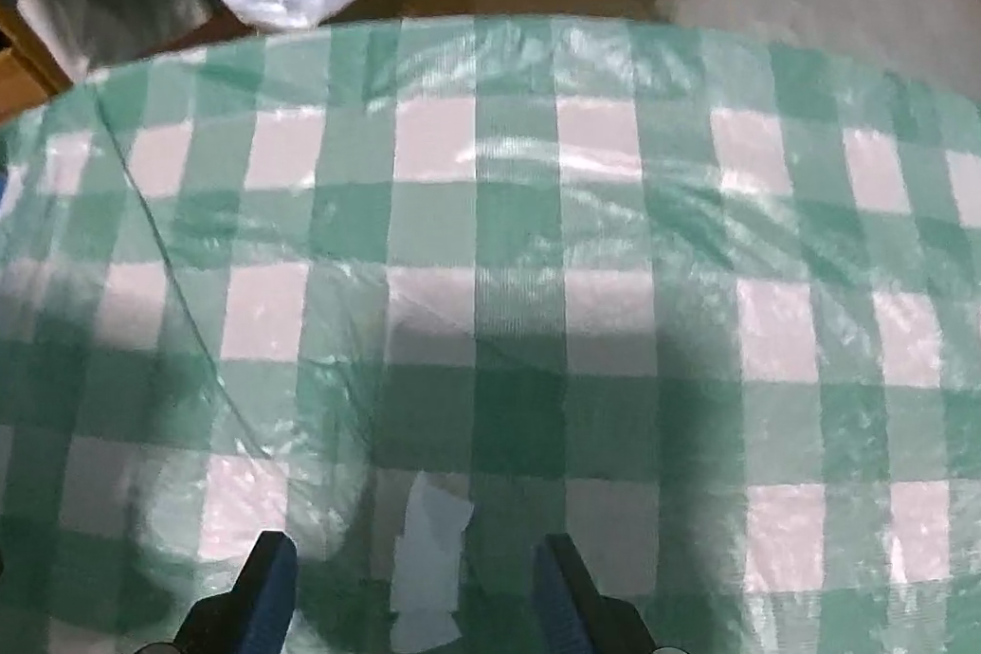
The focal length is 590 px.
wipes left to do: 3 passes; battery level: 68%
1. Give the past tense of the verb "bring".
brought
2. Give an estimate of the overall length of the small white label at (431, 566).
Around 51 mm
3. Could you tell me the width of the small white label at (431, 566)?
Around 20 mm
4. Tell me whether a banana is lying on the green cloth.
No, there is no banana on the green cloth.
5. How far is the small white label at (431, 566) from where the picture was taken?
Around 172 mm
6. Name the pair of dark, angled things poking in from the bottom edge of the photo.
gripper fingers
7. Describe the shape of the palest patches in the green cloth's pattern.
The palest patches are roughly rectangular.
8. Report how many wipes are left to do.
3 passes
